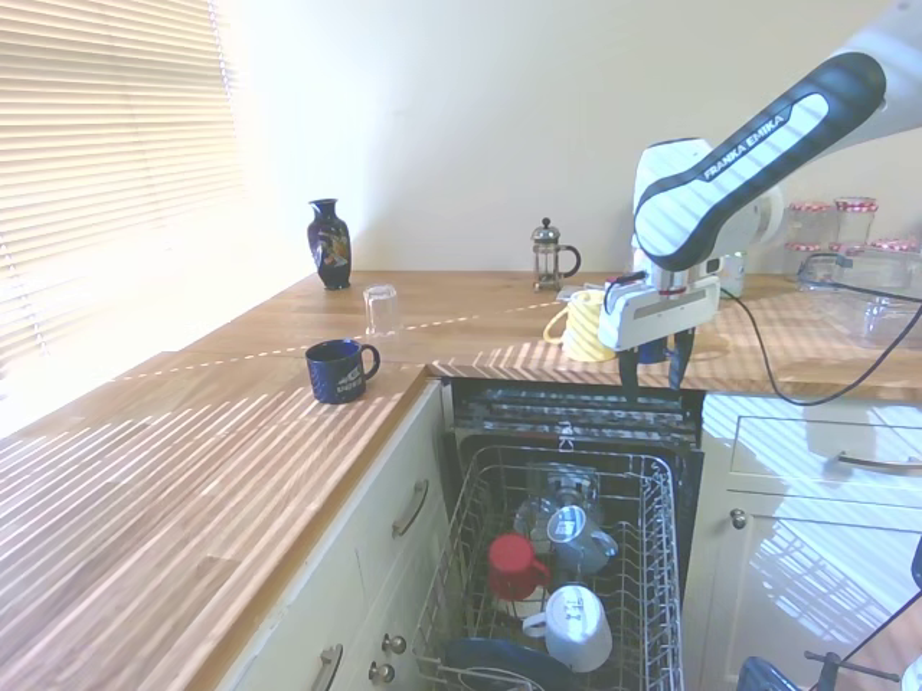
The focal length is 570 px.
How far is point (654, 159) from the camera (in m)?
0.69
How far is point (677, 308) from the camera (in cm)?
78.6
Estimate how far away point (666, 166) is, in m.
0.69
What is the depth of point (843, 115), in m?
0.47
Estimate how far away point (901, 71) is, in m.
0.45
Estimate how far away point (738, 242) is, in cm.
62.7
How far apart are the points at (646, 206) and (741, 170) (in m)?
0.10
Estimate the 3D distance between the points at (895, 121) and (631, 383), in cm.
42.3
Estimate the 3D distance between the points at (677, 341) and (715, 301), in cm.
7.6
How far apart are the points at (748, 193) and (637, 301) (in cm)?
22.6
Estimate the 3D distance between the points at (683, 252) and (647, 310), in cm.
17.1
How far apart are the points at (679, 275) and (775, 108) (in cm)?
25.7
